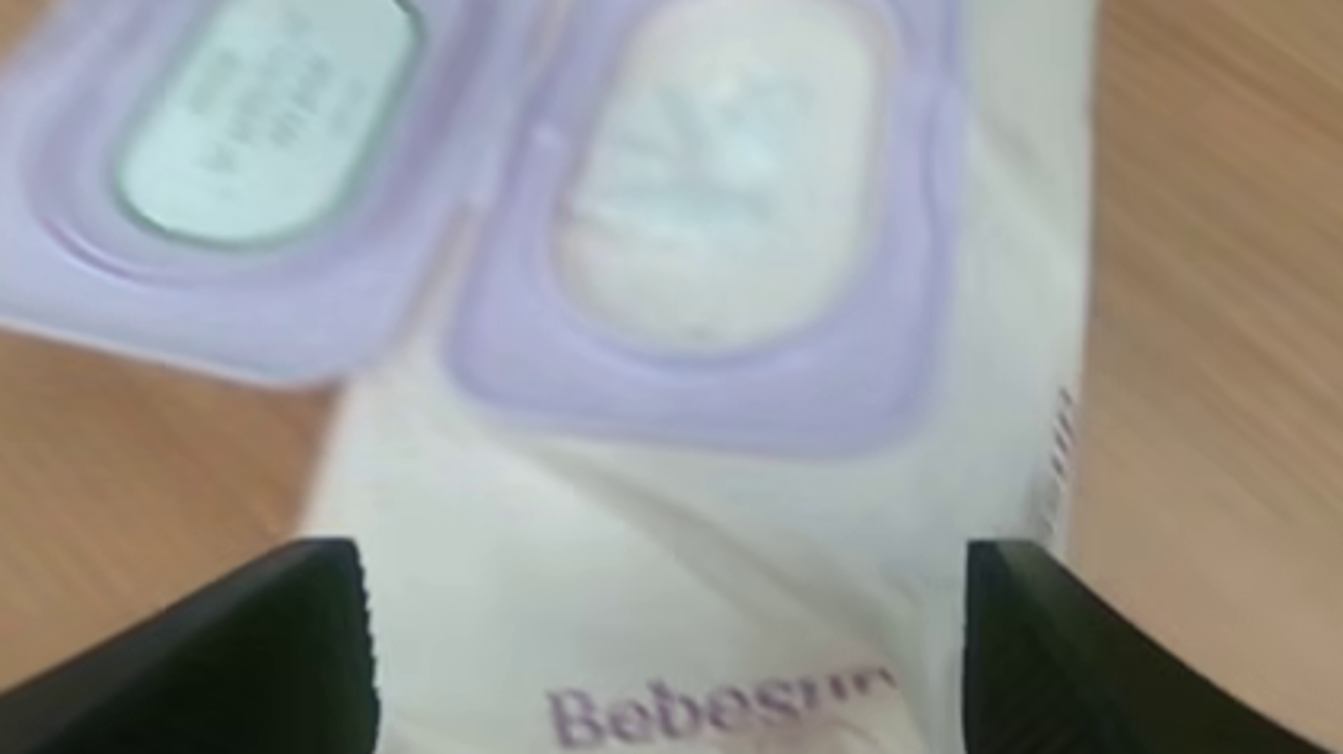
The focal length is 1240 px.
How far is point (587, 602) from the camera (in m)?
0.16
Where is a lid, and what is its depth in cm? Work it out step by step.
Position in the image: (214, 173)
Endpoints: (17, 51), (485, 173)
Apparent size = sqrt((485 - 17)^2 + (173 - 51)^2) = 484 px
True size ≈ 7.3 cm
Distance from the camera = focal length * true size / apparent size = 1240 * 7.3 / 484 = 18.7 cm
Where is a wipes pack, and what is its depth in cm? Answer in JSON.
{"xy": [660, 195], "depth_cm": 18.1}
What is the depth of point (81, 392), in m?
0.23
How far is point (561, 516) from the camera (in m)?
0.16
